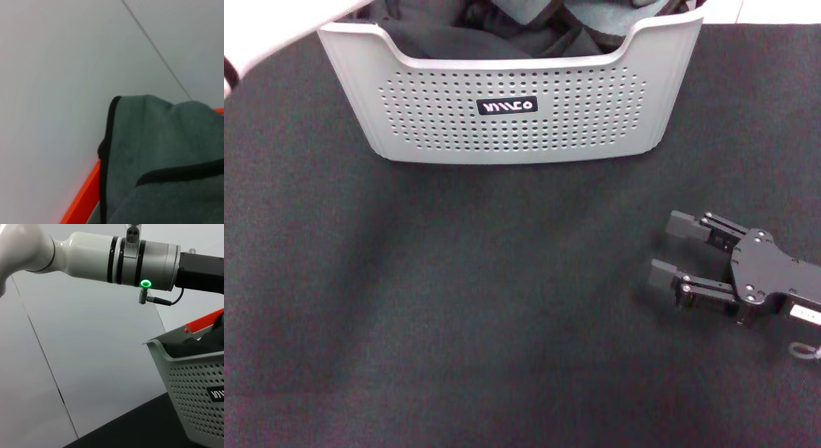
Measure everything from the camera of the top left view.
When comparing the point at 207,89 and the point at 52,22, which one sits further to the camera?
the point at 207,89

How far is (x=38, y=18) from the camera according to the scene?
0.269 m

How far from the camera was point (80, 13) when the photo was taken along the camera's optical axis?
0.974ft

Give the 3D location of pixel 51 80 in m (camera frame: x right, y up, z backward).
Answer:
(-0.059, 0.030, -0.278)

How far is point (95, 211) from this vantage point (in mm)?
304

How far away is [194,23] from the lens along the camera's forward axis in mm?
422

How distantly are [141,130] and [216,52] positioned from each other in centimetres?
25.8

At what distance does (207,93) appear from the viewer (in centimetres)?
44.8

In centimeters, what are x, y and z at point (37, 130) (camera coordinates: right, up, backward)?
(-7.0, -1.7, -27.1)

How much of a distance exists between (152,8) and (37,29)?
162mm

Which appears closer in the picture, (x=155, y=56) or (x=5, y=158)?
(x=5, y=158)

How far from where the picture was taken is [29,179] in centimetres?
26.8

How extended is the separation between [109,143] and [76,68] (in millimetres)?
85

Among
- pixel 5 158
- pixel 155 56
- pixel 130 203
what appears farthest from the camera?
pixel 155 56

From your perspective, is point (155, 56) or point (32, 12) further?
point (155, 56)

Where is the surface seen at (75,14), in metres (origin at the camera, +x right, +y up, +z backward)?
(-0.037, 0.100, -0.293)

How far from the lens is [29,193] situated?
0.883 feet

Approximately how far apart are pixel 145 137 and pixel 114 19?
14.3 cm

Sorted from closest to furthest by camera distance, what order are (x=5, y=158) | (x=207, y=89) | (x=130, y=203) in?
(x=130, y=203) → (x=5, y=158) → (x=207, y=89)

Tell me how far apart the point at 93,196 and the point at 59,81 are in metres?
0.125

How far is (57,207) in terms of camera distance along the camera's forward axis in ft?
0.942

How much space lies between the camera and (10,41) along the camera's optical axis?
254mm

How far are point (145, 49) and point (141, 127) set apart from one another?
12.1 cm
